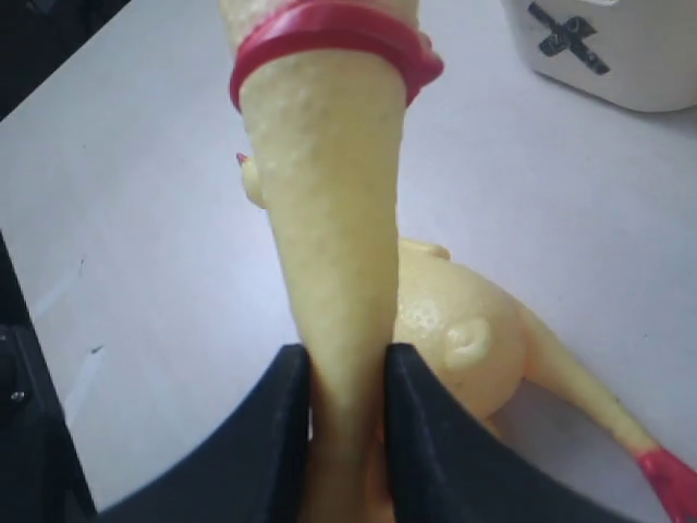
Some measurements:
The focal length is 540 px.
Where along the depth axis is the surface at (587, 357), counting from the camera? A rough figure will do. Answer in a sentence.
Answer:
In this image, the depth of the surface at (587, 357) is roughly 30 centimetres.
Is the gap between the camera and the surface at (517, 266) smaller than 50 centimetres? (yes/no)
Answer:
yes
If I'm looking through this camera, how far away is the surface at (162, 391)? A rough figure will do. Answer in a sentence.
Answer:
The z-distance from the camera to the surface at (162, 391) is 42 centimetres.
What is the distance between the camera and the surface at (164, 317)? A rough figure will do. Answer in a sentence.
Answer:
The distance from the camera to the surface at (164, 317) is 45 centimetres.
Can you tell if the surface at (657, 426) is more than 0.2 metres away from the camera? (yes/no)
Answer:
yes
